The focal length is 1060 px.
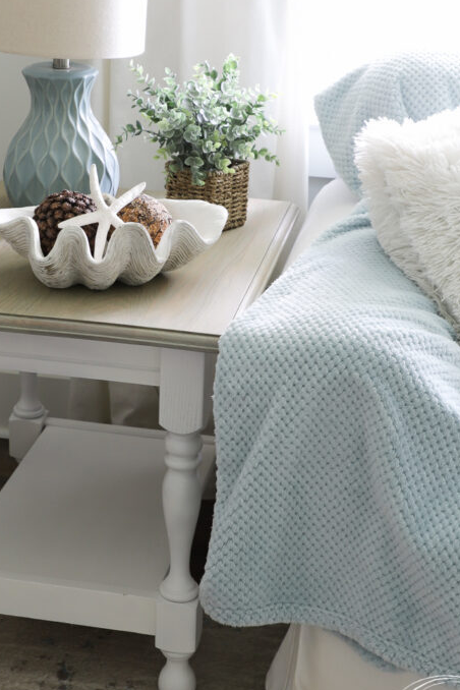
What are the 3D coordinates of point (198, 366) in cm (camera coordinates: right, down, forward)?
(-4, 3, 141)

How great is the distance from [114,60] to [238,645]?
3.57 feet

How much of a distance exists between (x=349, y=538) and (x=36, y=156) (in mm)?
776

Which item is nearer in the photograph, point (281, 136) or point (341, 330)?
point (341, 330)

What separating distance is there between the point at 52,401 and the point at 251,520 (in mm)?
1061

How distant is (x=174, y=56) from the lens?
6.54ft

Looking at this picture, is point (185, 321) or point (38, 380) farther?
point (38, 380)

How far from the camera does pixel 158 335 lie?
136 cm

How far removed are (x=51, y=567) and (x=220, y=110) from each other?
0.75m

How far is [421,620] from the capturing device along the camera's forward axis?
1.28 m

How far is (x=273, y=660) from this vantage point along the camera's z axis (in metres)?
1.63

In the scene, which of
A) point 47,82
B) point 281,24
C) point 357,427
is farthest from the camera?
point 281,24

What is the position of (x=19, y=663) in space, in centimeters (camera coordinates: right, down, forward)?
(-32, 49, 164)

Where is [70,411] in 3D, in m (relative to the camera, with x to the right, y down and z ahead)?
(-0.33, 0.14, 2.21)

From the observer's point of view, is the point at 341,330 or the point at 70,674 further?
the point at 70,674

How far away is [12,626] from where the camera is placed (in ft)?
5.65

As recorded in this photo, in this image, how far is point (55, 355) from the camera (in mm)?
1438

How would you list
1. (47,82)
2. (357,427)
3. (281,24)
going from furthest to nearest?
(281,24) > (47,82) > (357,427)

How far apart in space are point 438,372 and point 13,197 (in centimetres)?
77

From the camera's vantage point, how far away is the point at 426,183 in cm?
143

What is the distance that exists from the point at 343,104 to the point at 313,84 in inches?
10.6

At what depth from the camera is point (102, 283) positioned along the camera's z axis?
1431 mm

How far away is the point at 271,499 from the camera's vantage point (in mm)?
1307
